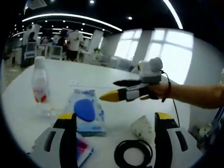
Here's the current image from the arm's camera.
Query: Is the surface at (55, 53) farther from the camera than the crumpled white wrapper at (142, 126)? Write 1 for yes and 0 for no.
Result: 1
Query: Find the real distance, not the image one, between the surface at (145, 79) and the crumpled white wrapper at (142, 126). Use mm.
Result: 140 millimetres
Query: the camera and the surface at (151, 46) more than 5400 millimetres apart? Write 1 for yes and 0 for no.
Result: 0
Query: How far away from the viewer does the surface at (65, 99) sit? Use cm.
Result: 24.5 centimetres
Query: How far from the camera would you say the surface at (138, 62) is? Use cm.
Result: 290.0 centimetres
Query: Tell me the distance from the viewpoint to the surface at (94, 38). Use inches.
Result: 181.8 inches
